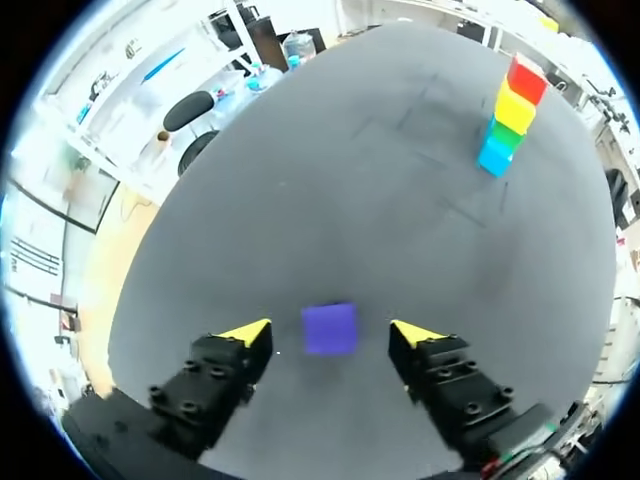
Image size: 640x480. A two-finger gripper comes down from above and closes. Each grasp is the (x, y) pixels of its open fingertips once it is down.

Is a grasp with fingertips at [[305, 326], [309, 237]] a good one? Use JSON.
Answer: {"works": false, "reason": "finger_hits_object"}

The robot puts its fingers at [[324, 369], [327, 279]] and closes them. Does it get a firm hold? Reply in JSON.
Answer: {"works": true}

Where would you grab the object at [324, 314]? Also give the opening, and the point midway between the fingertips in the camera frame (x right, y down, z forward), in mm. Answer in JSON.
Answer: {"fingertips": [[298, 326], [373, 323]], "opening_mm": 53, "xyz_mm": [4, 57, 139]}

